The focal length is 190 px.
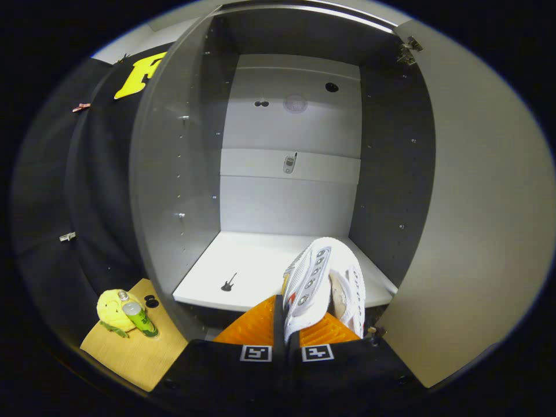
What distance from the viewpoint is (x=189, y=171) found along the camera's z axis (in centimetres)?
27.6

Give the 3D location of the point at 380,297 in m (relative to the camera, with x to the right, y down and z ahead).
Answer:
(0.151, 0.151, 0.223)

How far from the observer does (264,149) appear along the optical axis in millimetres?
439

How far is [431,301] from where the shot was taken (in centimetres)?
14.6

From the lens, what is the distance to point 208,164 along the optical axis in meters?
0.361

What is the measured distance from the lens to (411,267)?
0.203 m

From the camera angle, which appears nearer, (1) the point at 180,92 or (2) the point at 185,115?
(1) the point at 180,92

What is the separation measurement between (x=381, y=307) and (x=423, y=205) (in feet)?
0.644

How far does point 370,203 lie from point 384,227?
3.34 inches

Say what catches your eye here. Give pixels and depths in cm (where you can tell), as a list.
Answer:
- white shoe (317, 284)
- cabinet door (479, 220)
- open shoe cabinet (178, 174): 24.2 cm
- shelf (248, 266): 30.2 cm

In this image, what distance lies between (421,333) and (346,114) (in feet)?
1.783

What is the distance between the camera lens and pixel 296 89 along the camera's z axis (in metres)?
0.398

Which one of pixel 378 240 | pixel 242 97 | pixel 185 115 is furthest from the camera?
pixel 242 97

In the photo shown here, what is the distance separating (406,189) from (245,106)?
41.9 centimetres

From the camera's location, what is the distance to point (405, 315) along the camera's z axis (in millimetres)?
182

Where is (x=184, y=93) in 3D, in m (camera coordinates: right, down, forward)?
(-0.135, -0.188, 0.196)

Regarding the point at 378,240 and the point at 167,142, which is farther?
the point at 378,240

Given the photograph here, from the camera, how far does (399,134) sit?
26.4 centimetres
